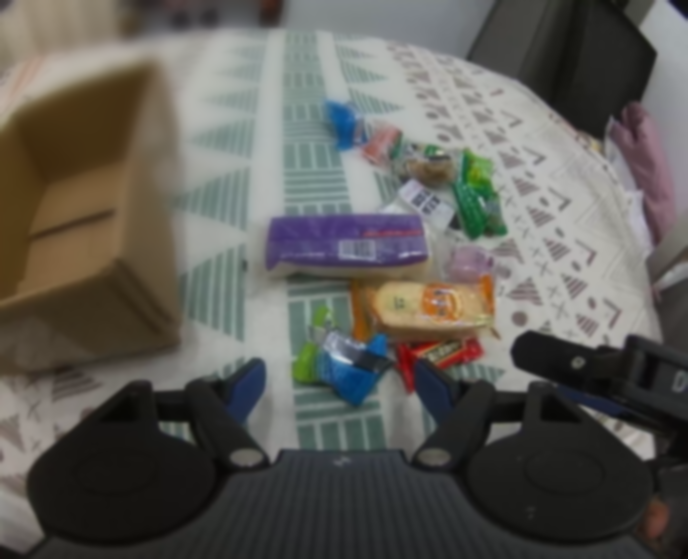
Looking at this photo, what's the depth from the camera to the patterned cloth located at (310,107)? 12.6 inches.
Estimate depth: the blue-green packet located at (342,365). 6.7 inches.
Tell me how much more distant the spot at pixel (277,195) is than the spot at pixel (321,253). 2.2 inches.
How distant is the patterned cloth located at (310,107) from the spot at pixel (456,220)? 8.1 inches.
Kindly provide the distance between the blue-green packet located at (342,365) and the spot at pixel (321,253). 2.7 inches.
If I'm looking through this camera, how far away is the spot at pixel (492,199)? 10.3 inches.
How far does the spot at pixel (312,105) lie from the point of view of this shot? 12.8 inches.
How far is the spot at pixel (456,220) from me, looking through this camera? 10.9 inches.
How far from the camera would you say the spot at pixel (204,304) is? 7.7 inches.
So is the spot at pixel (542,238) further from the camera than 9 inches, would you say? Yes.
